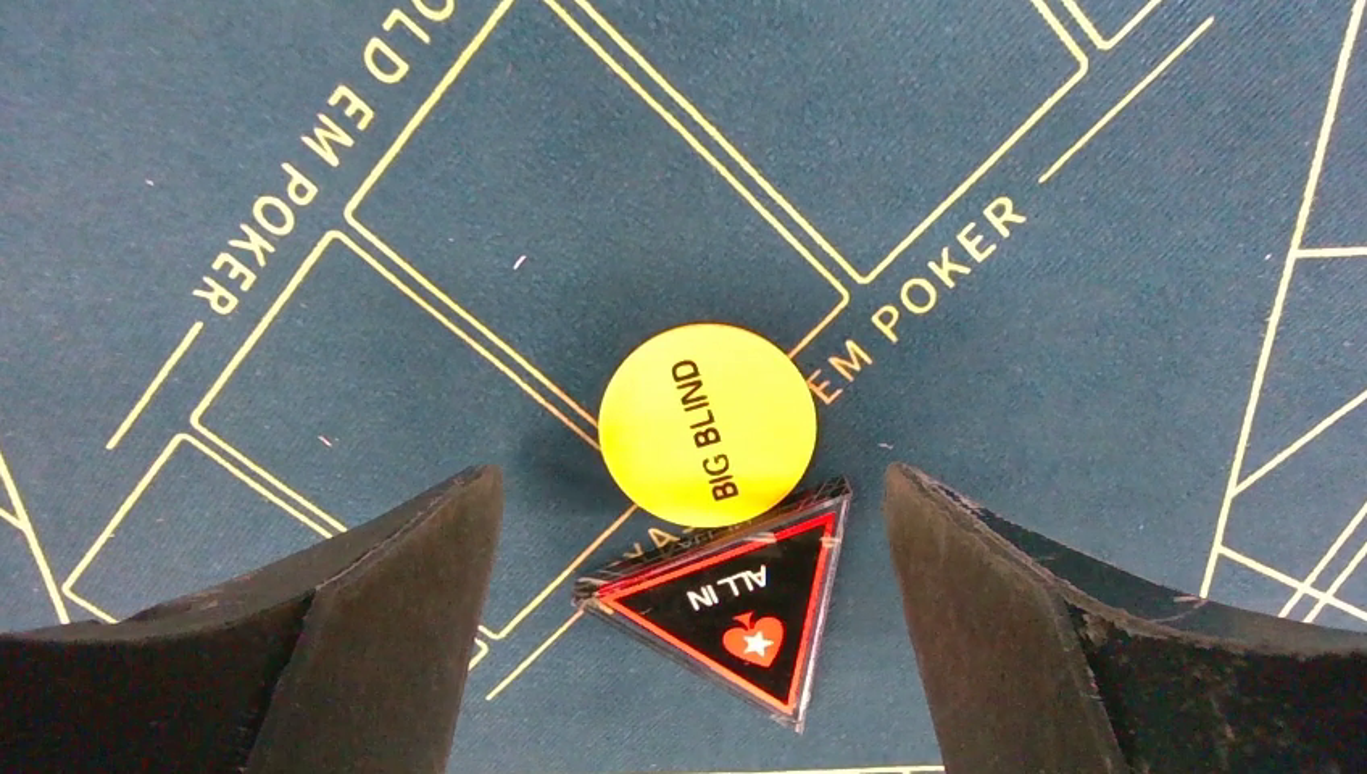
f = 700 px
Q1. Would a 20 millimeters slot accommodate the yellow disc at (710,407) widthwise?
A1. No.

